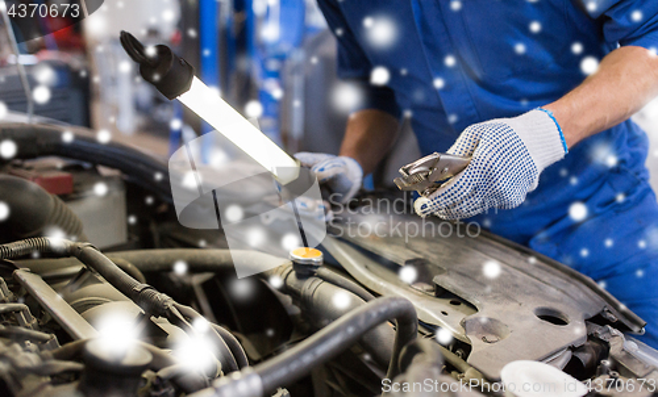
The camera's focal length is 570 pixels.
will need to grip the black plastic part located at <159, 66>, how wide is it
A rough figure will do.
5 cm

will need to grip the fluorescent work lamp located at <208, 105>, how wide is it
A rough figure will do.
4 cm

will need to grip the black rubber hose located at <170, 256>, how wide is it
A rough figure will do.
4 cm

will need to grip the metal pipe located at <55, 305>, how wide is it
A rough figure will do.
3 cm

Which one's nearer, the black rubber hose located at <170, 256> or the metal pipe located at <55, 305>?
the metal pipe

